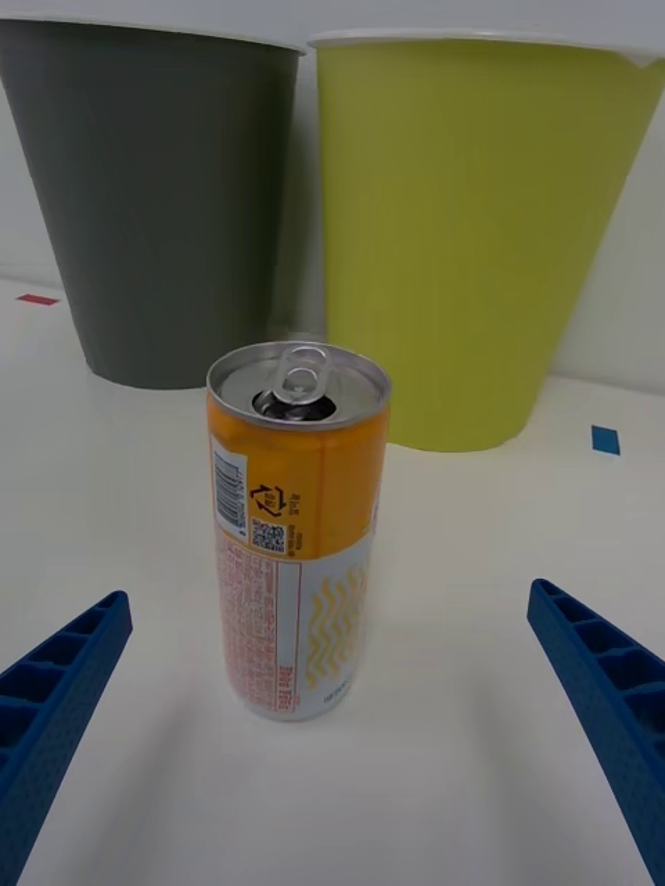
To pick up the small can at (295,526), how wide is it across, in centimeters? Roughly is fine. Number only.

5

How far from the camera would you say the gray bin at (160,209) is, in centimeters? Roughly is fine. Number only.

34

